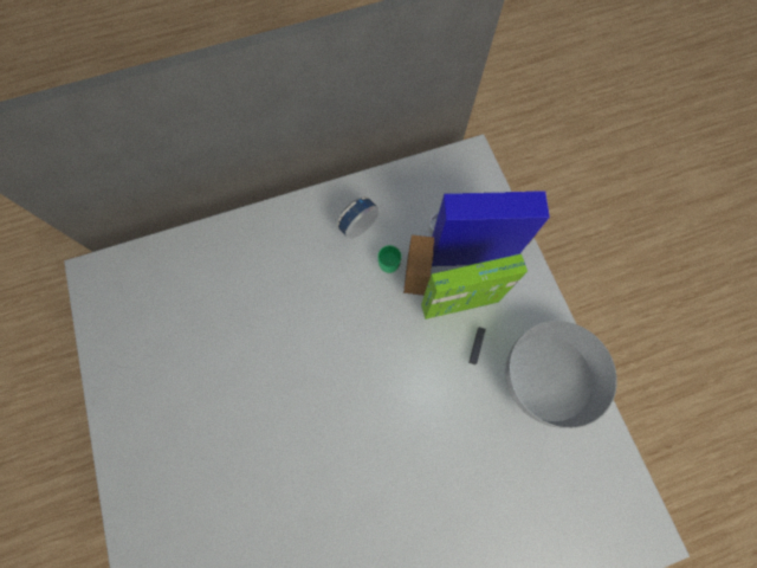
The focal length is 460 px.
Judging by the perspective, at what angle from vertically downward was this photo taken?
approx. 18°
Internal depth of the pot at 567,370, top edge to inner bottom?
approx. 66 mm
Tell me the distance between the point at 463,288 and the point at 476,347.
approx. 174 mm
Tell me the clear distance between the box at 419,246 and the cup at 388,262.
approx. 12 mm
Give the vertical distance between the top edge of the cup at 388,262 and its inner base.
approx. 35 mm
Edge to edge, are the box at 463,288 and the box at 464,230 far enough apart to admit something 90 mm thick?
no
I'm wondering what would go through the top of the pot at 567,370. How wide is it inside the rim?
approx. 177 mm
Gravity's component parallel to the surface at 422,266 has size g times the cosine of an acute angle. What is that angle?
approx. 90°
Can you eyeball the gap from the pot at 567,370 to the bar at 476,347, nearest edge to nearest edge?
approx. 48 mm
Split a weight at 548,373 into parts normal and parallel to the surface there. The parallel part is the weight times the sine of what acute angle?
approx. 0°
